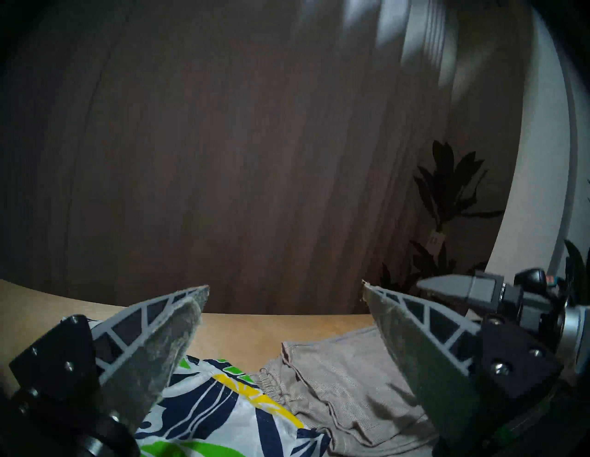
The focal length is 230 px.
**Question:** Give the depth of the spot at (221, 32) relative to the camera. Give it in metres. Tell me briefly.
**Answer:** 0.75 m or so.

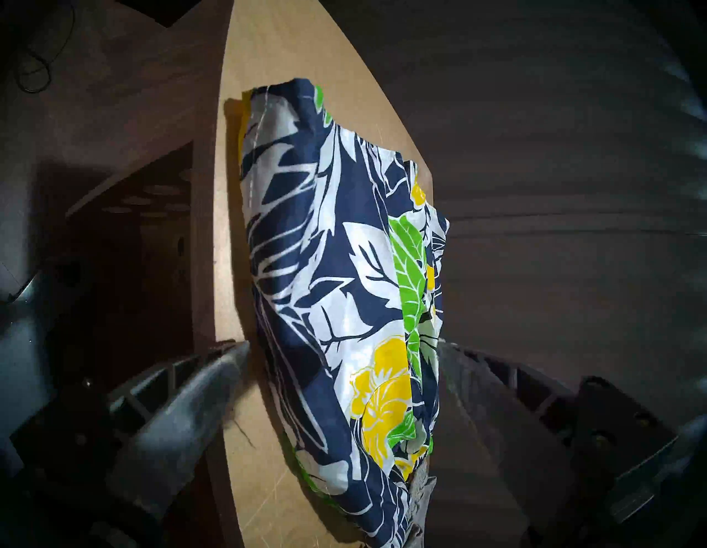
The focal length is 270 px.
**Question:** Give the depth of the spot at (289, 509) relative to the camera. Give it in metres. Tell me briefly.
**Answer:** 0.15 m or so.

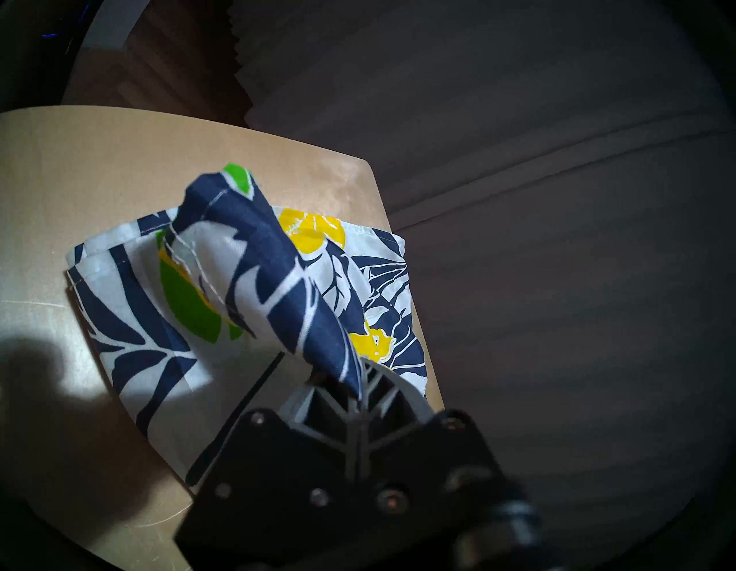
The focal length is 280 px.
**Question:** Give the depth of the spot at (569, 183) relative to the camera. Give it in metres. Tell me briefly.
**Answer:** 0.74 m or so.

